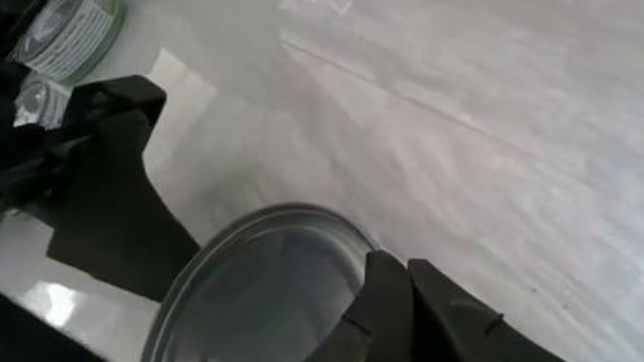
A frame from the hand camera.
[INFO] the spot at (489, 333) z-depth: 6.9 cm
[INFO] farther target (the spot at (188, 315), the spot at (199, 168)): the spot at (199, 168)
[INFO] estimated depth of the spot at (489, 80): 14.1 cm
